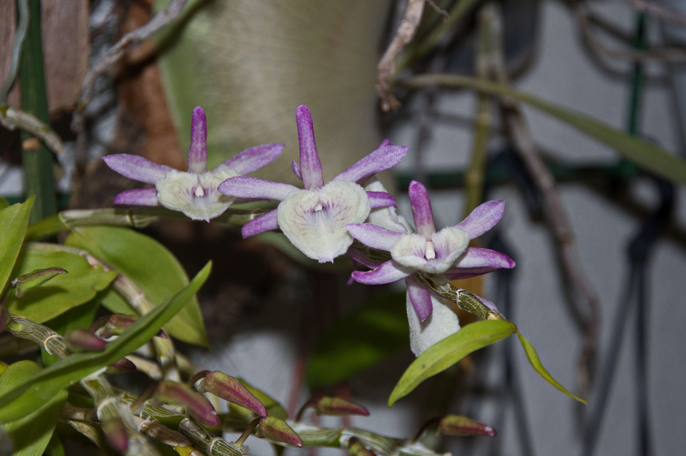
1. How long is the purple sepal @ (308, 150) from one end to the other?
19 millimetres
